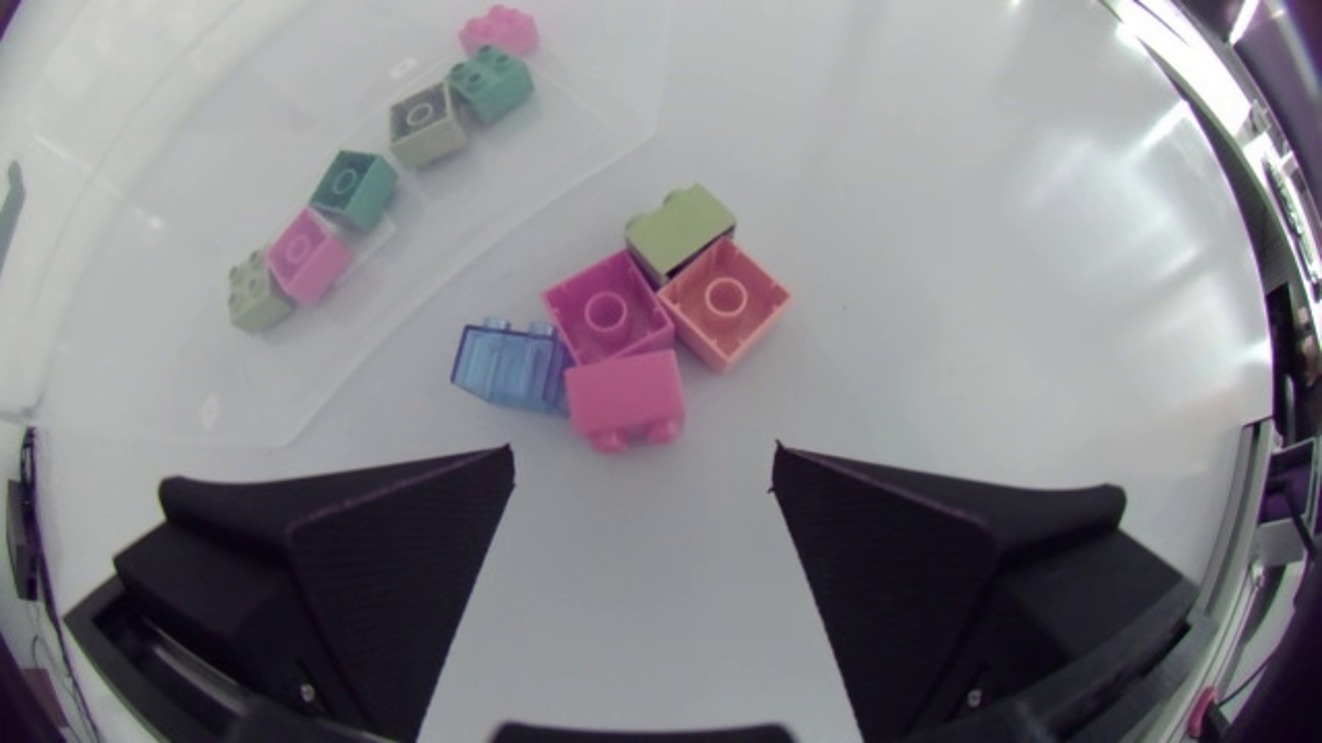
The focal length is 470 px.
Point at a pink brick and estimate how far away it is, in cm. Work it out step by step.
Position in the image: (626, 393)
Edge pixels: (571, 412), (681, 393)
Apparent size = √((681 - 571)² + (412 - 393)²) = 112 px
Physical size ≈ 3.1 cm
Depth = focal length · physical size / apparent size = 470 · 3.1 / 112 = 13.0 cm
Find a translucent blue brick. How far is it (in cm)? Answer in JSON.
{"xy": [511, 362], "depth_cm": 13.6}
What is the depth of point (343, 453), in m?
0.158
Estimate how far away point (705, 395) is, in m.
0.157
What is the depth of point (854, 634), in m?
0.067
